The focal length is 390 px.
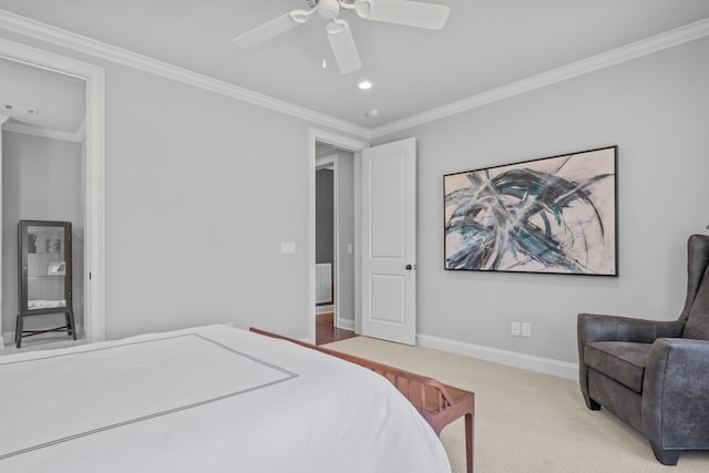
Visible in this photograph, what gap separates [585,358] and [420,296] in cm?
193

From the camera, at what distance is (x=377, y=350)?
13.3 ft

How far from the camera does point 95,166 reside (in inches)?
108

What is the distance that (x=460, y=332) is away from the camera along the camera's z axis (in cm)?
390

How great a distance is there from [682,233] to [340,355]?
2.51 m

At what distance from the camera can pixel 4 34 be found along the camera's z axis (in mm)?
2436

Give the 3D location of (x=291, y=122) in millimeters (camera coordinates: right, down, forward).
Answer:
(-644, -1174, 3994)

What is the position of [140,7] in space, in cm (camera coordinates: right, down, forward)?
(-130, -139, 235)

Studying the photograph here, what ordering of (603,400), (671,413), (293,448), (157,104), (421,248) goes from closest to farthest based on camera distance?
(293,448)
(671,413)
(603,400)
(157,104)
(421,248)

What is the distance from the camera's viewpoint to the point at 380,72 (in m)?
3.22

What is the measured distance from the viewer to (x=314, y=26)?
8.39ft

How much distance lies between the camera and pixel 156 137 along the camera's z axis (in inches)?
120

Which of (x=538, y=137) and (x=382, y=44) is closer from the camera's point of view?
(x=382, y=44)

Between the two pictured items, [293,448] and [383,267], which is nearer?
[293,448]

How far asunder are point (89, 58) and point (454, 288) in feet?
11.9

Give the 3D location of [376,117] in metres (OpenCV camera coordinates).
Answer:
(0.24, -1.33, 4.34)

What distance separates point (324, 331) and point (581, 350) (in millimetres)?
3169

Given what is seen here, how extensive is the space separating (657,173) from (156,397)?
3.34 metres

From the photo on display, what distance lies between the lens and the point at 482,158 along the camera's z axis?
12.4 feet

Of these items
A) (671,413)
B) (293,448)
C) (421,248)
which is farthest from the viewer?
(421,248)

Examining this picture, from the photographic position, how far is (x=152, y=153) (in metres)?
3.02

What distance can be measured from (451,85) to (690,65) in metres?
1.67

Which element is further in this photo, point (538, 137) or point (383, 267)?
point (383, 267)
